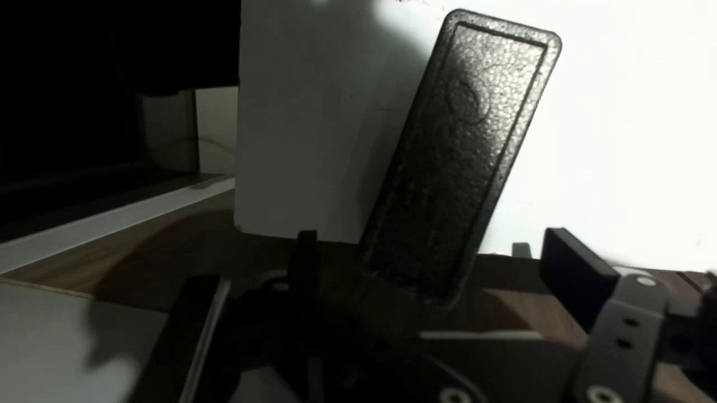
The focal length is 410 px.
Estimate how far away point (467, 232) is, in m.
0.183
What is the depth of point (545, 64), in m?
0.172
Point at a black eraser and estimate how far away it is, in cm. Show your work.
Pixel: (459, 157)
Edge pixels: (402, 132), (508, 175)
Span in the image = √((508 − 402)² + (175 − 132)²) = 114 px
True span ≈ 5.0 cm
Depth = focal length × true span / span in the image = 410 × 5.0 / 114 = 18.0 cm
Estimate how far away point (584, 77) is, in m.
0.190
